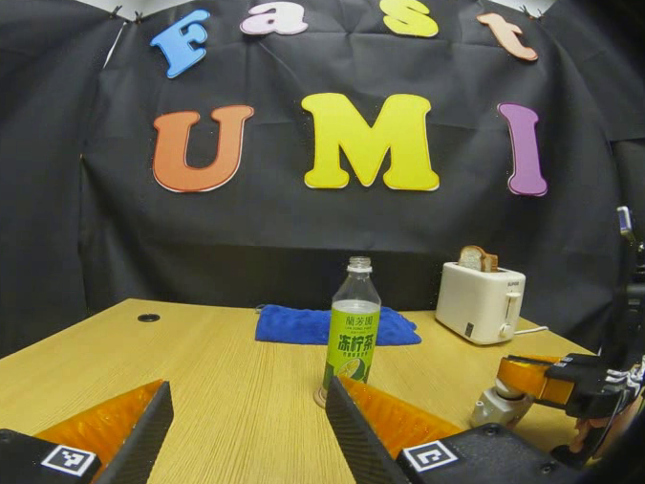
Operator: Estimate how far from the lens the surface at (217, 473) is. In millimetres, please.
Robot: It's 182 millimetres away.
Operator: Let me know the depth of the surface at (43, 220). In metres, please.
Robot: Roughly 0.533 metres from the viewpoint.
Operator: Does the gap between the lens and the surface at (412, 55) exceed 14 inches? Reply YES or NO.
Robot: YES
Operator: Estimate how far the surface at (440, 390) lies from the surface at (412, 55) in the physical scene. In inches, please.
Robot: ~37.2 inches
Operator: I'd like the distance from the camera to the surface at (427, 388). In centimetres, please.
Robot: 37.2 centimetres or so.
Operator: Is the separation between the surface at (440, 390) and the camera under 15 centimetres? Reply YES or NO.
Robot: NO
